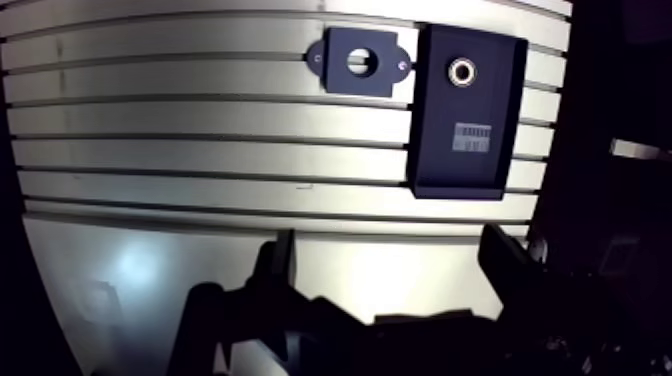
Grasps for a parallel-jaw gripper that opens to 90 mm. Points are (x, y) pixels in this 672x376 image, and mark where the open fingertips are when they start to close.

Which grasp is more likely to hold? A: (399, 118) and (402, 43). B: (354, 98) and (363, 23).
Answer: B

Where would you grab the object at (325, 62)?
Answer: [[347, 98], [353, 21]]

